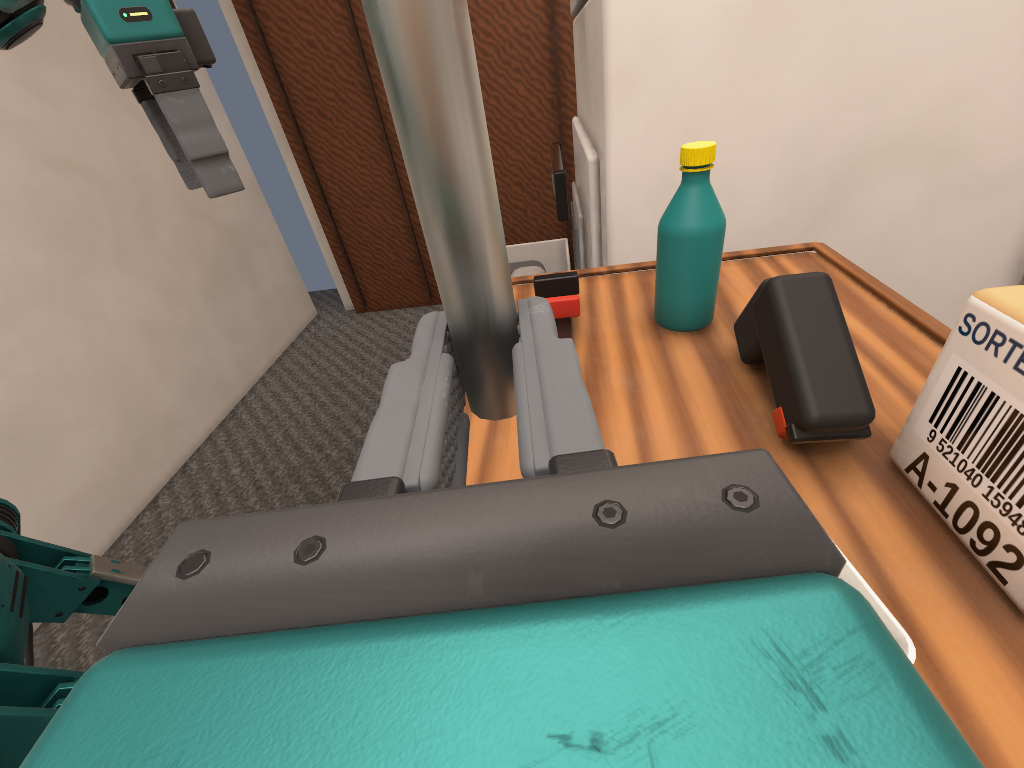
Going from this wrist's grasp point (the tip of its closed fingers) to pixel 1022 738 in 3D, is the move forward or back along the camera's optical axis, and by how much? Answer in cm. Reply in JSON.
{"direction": "forward", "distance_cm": 4.8}

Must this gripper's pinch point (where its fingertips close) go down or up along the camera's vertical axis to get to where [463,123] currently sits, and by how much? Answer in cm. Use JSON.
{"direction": "up", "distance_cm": 4.3}

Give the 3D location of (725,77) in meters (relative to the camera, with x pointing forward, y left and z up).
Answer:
(0.735, -0.358, 0.514)

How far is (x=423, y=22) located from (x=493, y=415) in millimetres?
102

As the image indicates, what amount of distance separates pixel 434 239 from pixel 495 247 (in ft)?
0.053

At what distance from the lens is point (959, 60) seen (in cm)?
70.3

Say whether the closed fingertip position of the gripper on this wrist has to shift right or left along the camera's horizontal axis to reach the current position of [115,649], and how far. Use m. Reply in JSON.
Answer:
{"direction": "left", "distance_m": 0.044}

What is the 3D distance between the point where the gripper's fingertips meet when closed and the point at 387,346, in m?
2.336

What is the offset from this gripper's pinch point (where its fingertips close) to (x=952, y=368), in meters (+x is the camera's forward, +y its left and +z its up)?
(0.113, -0.275, -0.006)

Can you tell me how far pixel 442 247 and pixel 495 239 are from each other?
1.4 centimetres

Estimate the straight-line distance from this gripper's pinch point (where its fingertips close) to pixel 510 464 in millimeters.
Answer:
248

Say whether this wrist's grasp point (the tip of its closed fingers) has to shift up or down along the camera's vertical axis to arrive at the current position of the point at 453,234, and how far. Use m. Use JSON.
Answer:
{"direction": "up", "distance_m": 0.023}

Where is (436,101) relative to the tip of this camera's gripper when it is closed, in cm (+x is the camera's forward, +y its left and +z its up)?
(-5.8, 0.9, 4.6)

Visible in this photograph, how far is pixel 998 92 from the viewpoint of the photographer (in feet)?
2.375

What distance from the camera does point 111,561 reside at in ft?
1.969

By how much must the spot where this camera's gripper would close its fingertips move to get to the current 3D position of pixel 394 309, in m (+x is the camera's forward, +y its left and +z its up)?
(2.607, 0.732, 0.454)

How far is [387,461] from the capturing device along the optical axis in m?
0.089

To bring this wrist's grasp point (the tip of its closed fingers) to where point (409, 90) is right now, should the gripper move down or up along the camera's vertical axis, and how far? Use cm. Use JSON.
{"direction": "up", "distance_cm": 4.7}

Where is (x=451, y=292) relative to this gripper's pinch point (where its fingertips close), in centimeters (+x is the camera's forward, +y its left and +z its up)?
(-3.1, 0.9, 1.0)

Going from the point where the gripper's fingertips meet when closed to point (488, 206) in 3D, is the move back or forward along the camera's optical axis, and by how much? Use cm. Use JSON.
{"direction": "back", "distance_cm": 4.2}
